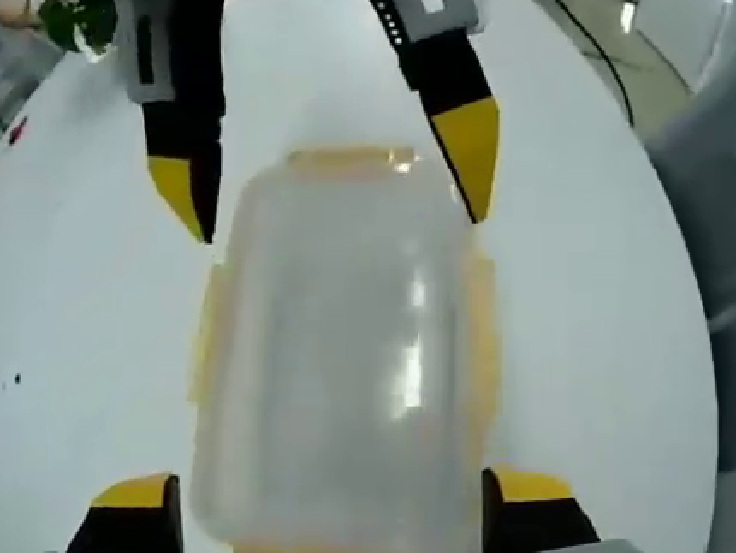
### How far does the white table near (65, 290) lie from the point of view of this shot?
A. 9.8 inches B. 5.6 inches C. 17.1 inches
A. 9.8 inches

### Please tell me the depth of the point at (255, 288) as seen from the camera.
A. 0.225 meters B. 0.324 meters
A. 0.225 meters

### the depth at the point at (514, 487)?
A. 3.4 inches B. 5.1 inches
A. 3.4 inches

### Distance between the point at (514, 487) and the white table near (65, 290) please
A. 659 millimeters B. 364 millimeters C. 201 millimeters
B. 364 millimeters

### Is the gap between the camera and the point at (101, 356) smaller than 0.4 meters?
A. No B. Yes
B. Yes

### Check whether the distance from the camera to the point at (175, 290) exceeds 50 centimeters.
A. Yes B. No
B. No

